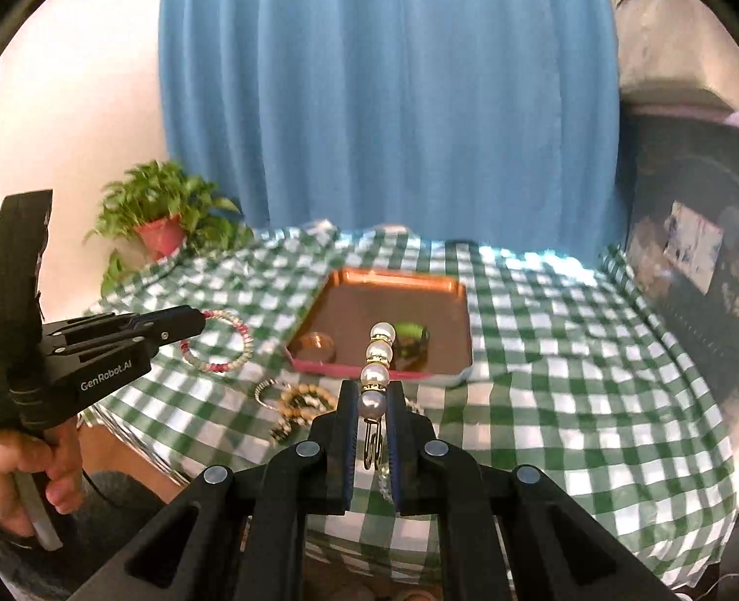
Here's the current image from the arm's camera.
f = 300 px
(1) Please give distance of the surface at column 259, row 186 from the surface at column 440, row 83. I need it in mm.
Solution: 535 millimetres
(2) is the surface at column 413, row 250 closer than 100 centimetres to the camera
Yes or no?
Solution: Yes
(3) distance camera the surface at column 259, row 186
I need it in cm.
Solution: 75.4 centimetres
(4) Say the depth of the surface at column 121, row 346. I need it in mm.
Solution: 104 millimetres
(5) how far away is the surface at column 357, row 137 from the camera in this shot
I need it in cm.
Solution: 62.6 centimetres
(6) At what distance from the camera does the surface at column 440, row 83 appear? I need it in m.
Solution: 0.481 metres
